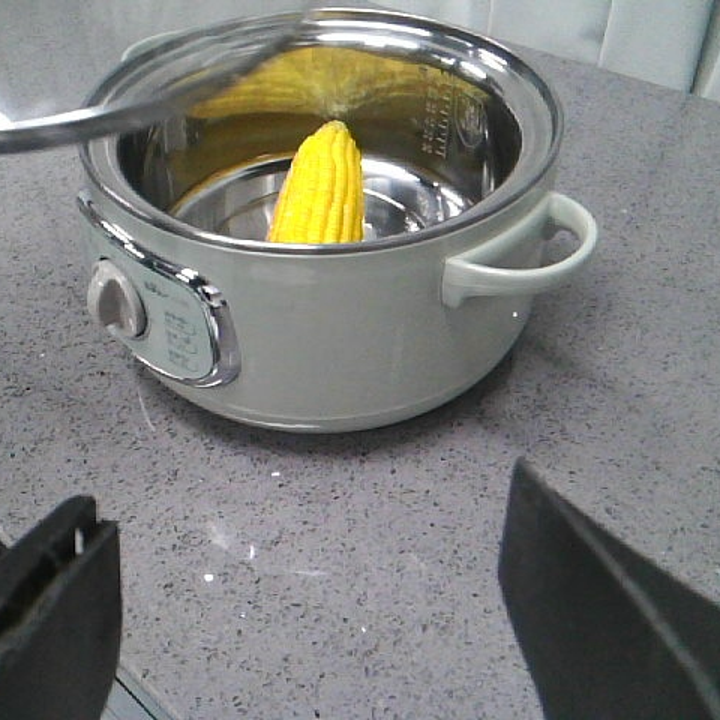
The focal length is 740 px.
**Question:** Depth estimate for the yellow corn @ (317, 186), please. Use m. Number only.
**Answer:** 0.403

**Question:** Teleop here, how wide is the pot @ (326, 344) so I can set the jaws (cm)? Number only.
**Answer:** 23.9

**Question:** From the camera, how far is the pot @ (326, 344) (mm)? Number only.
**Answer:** 324

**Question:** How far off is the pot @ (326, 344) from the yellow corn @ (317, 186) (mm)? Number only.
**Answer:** 117

